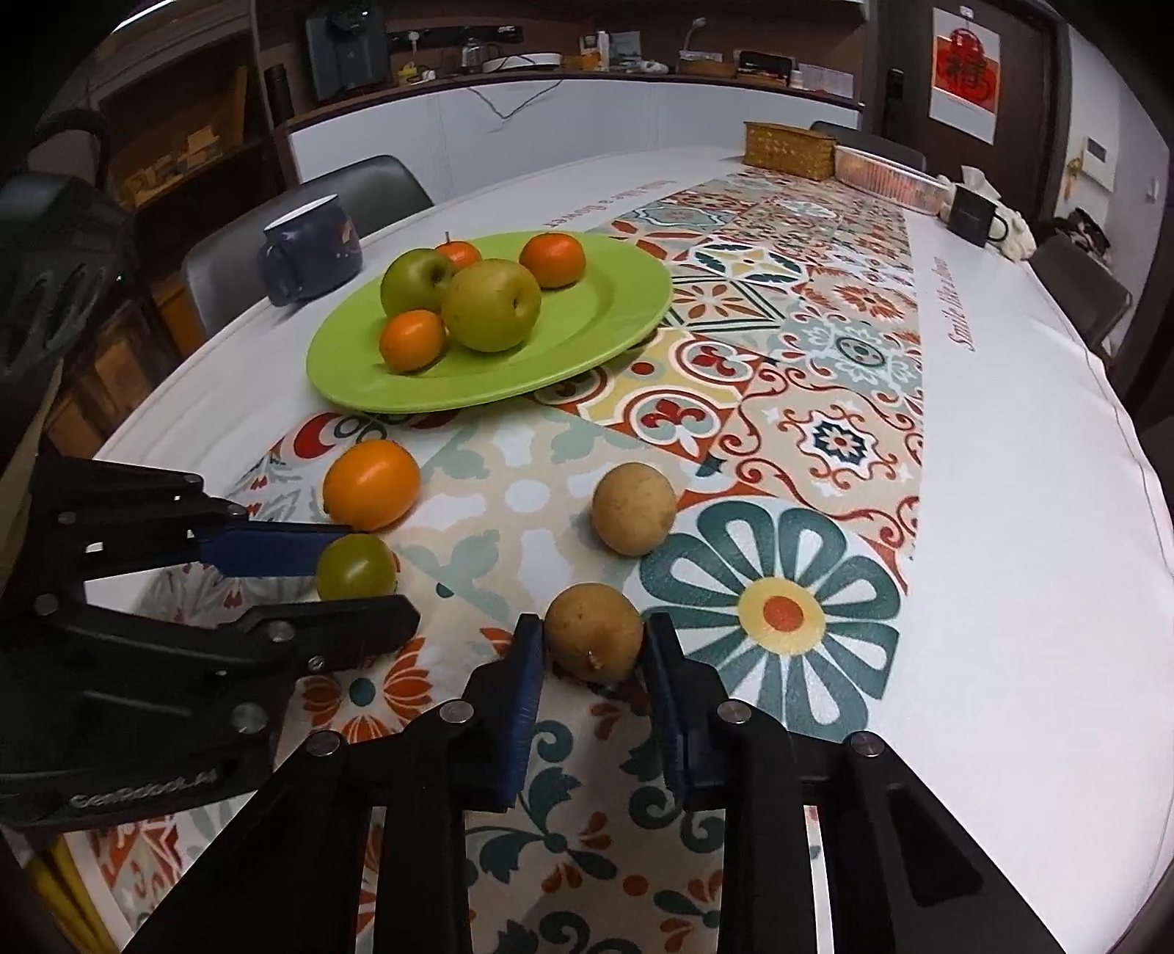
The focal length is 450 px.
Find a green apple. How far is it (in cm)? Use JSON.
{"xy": [491, 306], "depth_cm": 18.9}
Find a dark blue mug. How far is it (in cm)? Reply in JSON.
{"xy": [312, 253], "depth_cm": 29.2}
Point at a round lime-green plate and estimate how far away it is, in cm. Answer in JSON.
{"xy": [617, 303], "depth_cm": 22.9}
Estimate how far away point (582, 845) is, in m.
0.094
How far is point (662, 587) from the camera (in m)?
0.141
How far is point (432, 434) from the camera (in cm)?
19.2
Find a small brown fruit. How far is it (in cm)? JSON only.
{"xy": [593, 624], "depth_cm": 10.7}
